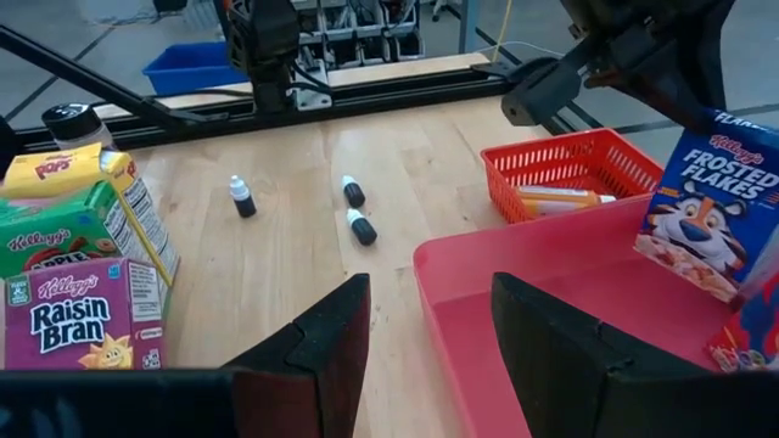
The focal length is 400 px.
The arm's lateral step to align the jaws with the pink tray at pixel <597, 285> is seventeen centimetres to the right.
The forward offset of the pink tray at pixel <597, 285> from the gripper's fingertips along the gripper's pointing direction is twenty centimetres.
